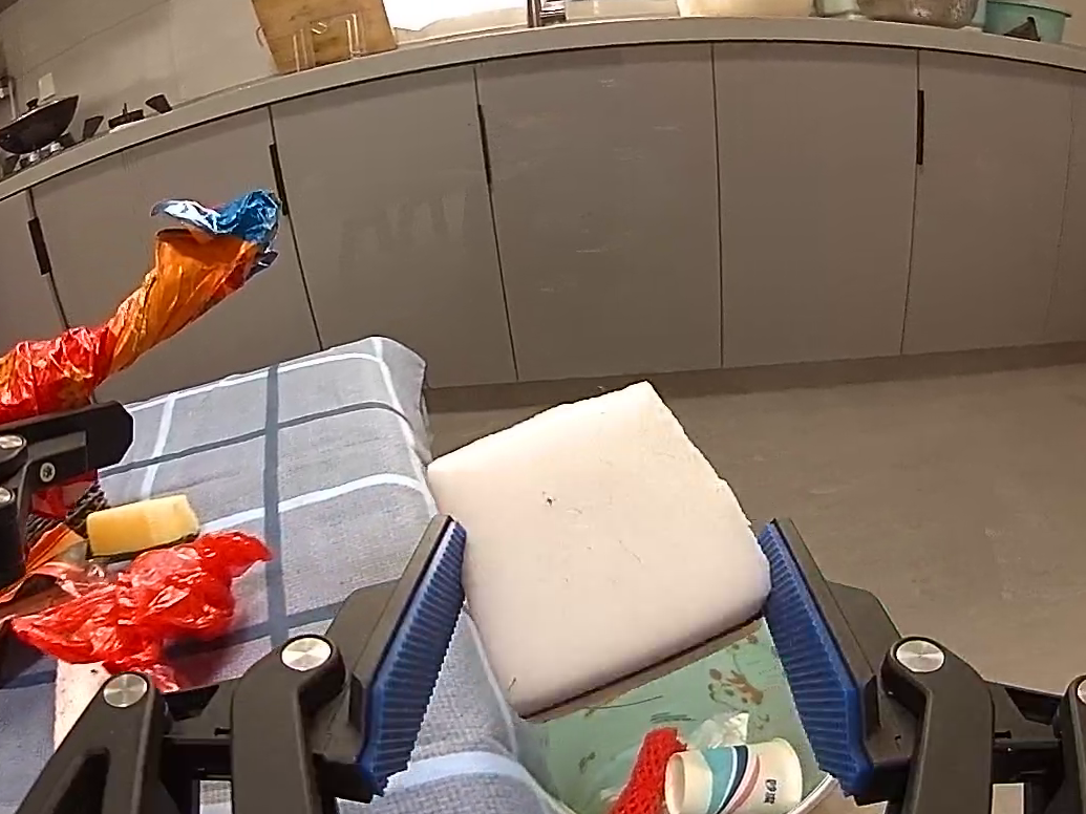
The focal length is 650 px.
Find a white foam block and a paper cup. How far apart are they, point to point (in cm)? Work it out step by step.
White foam block: at (608, 544), depth ≈ 11.5 cm
Paper cup: at (724, 782), depth ≈ 37.7 cm
Offset in the image plane ≈ 26.5 cm
Depth offset = 37.7 − 11.5 = 26.2 cm
Straight-line distance = √(offset in the image plane² + depth offset²) = √(26.5² + 26.2²) = 37.3 cm
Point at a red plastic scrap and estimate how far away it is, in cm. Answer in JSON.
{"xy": [119, 621], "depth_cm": 20.1}
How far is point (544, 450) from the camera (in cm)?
12.9
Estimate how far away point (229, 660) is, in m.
0.252
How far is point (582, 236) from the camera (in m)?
1.192
